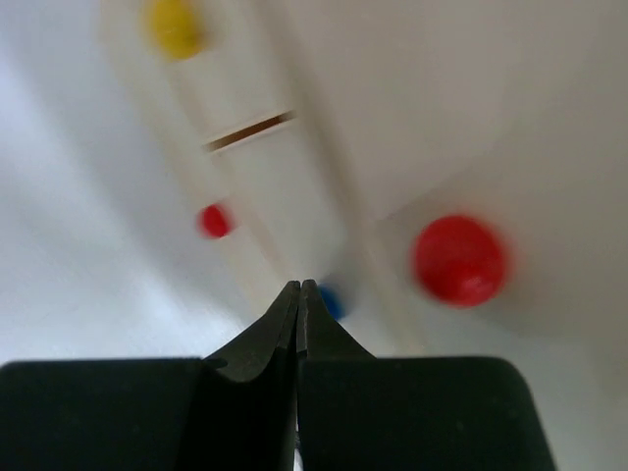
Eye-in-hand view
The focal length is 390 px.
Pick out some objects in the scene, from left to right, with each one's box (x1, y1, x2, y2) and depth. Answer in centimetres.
- yellow ball: [146, 0, 205, 60], 11.7 cm
- red ball: [198, 203, 233, 238], 20.9 cm
- red ball: [412, 215, 507, 307], 7.4 cm

